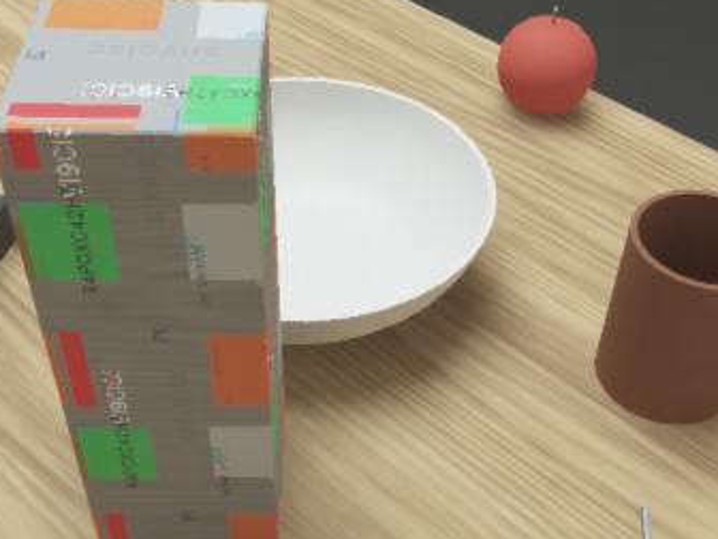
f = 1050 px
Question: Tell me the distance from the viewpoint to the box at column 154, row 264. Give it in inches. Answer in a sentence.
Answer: Measured from the camera, the box at column 154, row 264 is 12.5 inches away.

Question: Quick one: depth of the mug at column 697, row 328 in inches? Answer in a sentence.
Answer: The distance between the lens and the mug at column 697, row 328 is 17.3 inches.

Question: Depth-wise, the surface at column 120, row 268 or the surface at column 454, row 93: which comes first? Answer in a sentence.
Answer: In this photo, of the surface at column 120, row 268 and the surface at column 454, row 93, the one closer to the camera is the surface at column 120, row 268.

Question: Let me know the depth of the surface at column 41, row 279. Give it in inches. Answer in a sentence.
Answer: Measured from the camera, the surface at column 41, row 279 is 12.6 inches away.

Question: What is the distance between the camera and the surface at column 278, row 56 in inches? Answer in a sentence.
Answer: From the viewpoint of this photo, the surface at column 278, row 56 is 28.0 inches away.

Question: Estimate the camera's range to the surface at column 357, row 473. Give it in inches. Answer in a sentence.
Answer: The distance from the camera to the surface at column 357, row 473 is 17.9 inches.

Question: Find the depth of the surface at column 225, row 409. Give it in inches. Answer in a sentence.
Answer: The range from the camera to the surface at column 225, row 409 is 14.2 inches.

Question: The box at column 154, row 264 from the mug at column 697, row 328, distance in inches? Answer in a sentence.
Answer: Measured point to point, the box at column 154, row 264 and the mug at column 697, row 328 are 9.4 inches apart.

